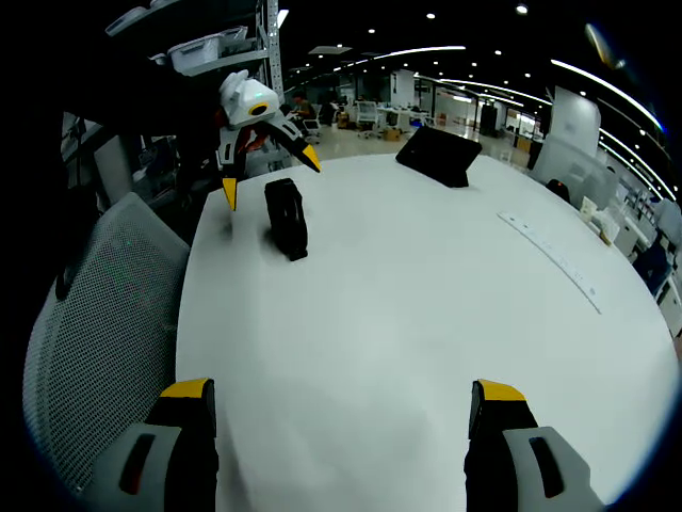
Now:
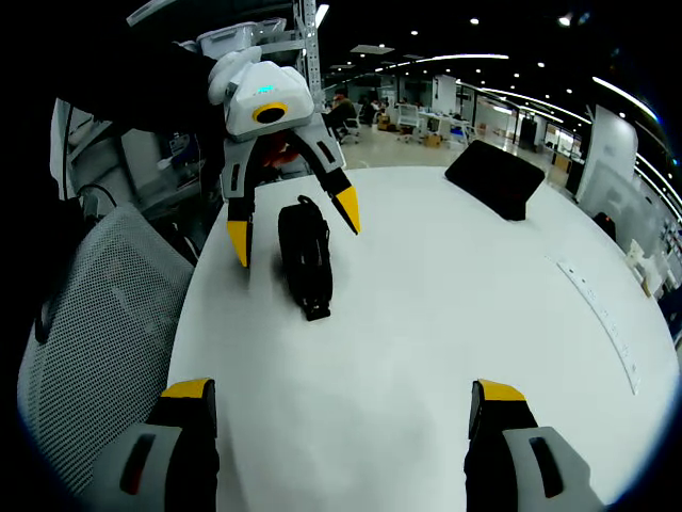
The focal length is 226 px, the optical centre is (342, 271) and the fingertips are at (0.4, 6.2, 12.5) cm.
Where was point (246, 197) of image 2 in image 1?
[235, 165]
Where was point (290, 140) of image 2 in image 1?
[261, 128]
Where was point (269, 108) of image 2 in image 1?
[259, 105]
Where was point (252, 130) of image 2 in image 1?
[245, 120]
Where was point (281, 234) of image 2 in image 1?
[268, 197]
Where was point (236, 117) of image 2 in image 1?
[238, 112]
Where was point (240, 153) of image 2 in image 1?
[231, 136]
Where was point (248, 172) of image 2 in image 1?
[235, 149]
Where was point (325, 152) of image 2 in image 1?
[289, 129]
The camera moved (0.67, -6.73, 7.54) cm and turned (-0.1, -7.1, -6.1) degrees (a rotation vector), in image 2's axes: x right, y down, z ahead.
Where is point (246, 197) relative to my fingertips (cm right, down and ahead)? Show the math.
Match in image 1: (235, 165)
Lens distortion: too large to triangulate
Depth ≈ 19.9 cm
Right of the camera ≈ -9.4 cm
Down from the camera ≈ -7.2 cm
From the fingertips = (right, down, depth) - fingertips = (-9.4, -7.2, 19.9) - (0.4, 6.2, 12.5) = (-9.8, -13.4, 7.4) cm
Between the fingers? no
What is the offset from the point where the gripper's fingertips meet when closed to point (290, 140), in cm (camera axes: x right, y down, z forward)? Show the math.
Match in image 1: (261, 128)
Lens distortion: too large to triangulate
Depth ≈ 20.1 cm
Right of the camera ≈ -5.4 cm
Down from the camera ≈ -13.6 cm
From the fingertips = (right, down, depth) - fingertips = (-5.4, -13.6, 20.1) - (0.4, 6.2, 12.5) = (-5.8, -19.8, 7.6) cm
Between the fingers? no
